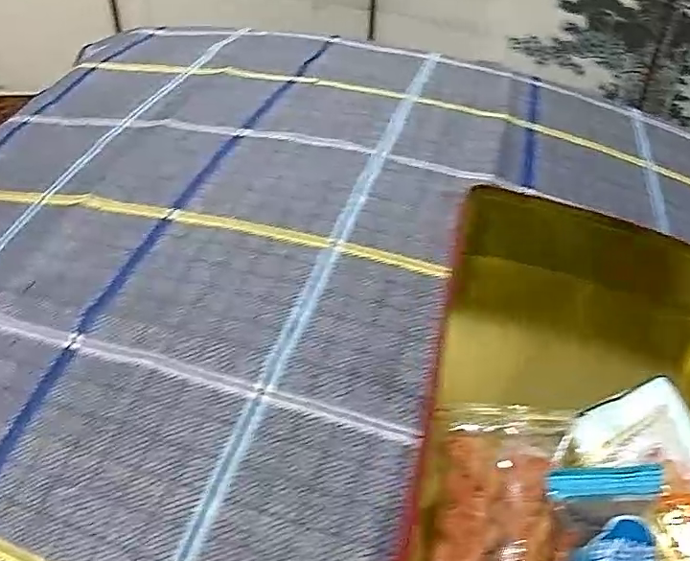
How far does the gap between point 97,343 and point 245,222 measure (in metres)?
0.115

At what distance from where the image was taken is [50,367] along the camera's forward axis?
0.262m

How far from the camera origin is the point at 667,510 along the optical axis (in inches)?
7.00

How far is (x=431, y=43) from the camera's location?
1024 millimetres

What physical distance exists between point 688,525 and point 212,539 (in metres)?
0.179

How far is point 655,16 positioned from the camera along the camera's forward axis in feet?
2.703

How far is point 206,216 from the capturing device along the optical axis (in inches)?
13.82

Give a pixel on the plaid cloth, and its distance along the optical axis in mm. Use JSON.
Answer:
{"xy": [121, 365], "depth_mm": 264}

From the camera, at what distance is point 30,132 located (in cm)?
44.6

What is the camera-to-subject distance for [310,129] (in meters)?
0.435

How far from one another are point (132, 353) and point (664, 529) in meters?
0.242

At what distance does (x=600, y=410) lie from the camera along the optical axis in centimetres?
22.9

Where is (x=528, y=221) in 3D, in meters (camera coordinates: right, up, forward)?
(0.096, 0.035, 0.303)

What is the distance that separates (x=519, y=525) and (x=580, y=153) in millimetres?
358

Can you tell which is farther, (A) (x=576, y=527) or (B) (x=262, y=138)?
(B) (x=262, y=138)

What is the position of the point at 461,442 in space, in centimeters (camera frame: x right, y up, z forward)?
(4.1, -5.5, 19.8)

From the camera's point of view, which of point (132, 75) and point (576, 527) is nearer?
point (576, 527)

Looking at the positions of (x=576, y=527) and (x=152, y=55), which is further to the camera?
(x=152, y=55)
